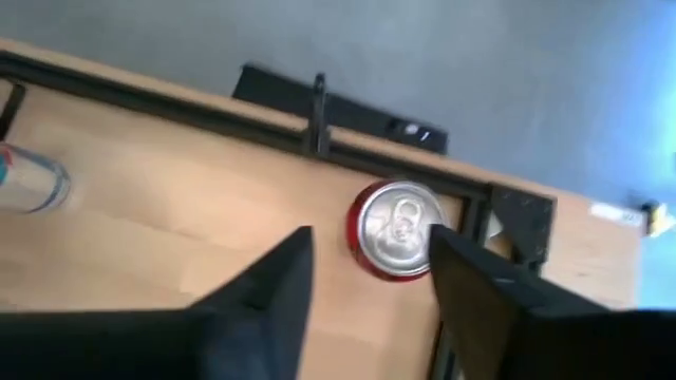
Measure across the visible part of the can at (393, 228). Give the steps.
Actual size ≈ 6.0 cm
Opposite edges: (374, 274), (413, 182)
Apparent size = √((413 - 374)² + (274 - 182)²) = 100 px
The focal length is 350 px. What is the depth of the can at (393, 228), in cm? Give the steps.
Depth = focal length · actual size / apparent size = 350 · 6.0 / 100 = 21.0 cm
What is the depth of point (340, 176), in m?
0.32
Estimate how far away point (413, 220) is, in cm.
20.4
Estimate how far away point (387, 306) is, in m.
0.31
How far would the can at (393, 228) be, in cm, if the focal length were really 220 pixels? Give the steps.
Depth = focal length · actual size / apparent size = 220 · 6.0 / 100 = 13.2 cm
